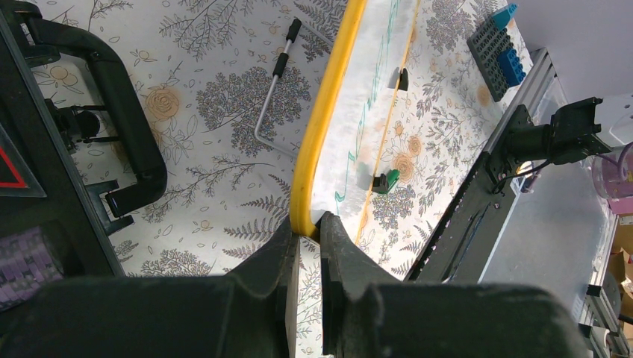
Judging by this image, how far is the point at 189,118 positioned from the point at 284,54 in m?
0.13

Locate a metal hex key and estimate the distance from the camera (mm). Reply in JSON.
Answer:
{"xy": [266, 103], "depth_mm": 339}

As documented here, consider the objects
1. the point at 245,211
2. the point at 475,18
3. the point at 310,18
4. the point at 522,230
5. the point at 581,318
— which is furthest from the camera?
the point at 581,318

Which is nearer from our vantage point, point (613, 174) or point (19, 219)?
point (19, 219)

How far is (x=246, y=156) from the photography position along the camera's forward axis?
0.32 m

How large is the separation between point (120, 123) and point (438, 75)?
0.45 meters

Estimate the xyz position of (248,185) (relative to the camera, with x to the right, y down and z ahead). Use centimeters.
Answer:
(-7.0, 0.3, 32.3)

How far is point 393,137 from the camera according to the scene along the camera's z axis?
44.3cm

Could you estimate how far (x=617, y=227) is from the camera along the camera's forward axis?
1.01m

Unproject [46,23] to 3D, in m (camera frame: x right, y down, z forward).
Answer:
(-0.180, -0.105, 0.210)

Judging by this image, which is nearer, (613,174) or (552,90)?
(552,90)

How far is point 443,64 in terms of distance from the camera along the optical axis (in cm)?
51.8

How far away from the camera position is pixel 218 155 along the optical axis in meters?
0.31

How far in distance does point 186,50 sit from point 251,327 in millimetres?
310

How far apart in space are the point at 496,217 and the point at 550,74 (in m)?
0.43

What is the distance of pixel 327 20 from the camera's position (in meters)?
0.39

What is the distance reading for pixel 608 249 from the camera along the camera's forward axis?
87.4 centimetres

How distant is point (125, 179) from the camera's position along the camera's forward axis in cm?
26.4
